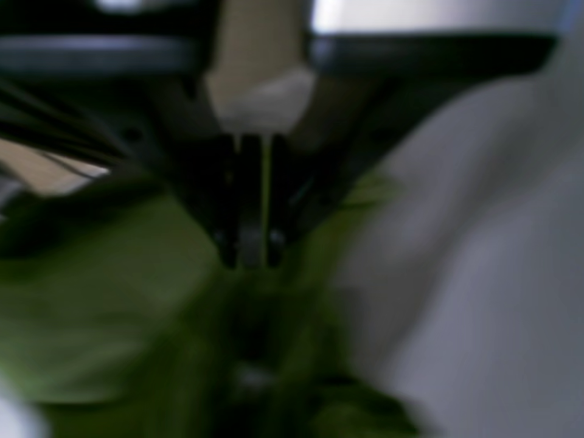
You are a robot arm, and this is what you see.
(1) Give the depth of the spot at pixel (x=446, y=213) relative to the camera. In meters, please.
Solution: It's roughly 0.248 meters from the lens.
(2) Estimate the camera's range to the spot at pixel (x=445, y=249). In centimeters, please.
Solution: That's 24.8 centimeters.
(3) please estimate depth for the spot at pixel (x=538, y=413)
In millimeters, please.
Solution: Close to 268 millimeters.
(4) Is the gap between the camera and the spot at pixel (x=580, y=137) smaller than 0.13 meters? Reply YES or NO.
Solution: NO
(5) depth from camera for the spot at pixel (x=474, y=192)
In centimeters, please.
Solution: 25.5 centimeters from the camera.
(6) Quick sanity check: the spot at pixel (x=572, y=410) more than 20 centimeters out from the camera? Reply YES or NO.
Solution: YES
